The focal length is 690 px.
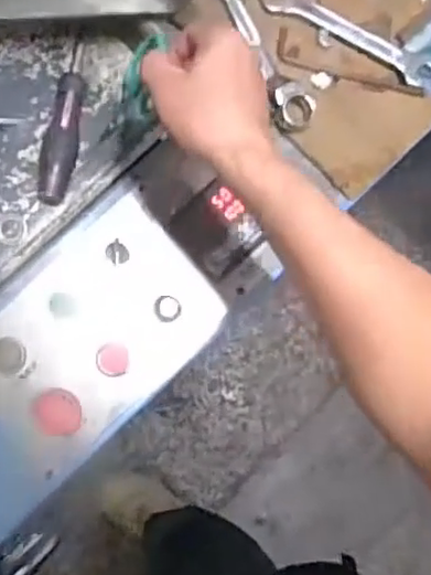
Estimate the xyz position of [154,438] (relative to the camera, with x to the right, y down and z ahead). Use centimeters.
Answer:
(-11.4, 27.9, 128.0)

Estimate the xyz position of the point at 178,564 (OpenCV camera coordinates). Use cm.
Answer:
(-6.1, 43.2, 109.1)

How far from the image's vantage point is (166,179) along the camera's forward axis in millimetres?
645

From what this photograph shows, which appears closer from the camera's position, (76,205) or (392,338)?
(392,338)

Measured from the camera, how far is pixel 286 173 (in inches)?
16.73

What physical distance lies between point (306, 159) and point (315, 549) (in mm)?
898

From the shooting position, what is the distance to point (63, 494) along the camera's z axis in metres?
1.25

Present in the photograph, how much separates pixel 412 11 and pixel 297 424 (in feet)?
2.80

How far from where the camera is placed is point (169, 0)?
1.861ft

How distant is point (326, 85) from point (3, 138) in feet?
0.98

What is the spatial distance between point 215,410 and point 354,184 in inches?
30.18

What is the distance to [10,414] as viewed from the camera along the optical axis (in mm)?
603

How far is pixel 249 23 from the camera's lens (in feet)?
2.09

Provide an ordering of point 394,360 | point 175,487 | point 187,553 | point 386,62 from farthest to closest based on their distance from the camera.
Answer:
point 175,487 > point 187,553 > point 386,62 > point 394,360

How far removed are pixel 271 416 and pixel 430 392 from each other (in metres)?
0.98

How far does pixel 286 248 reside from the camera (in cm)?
43.2

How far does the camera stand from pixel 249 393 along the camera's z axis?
1351mm

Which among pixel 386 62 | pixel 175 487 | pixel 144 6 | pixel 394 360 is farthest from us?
pixel 175 487

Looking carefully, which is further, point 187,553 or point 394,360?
point 187,553

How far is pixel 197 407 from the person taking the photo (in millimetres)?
1322

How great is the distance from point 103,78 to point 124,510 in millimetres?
880

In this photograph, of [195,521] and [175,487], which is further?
[175,487]

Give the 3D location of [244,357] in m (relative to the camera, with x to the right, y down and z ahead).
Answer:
(0.051, 0.133, 1.351)
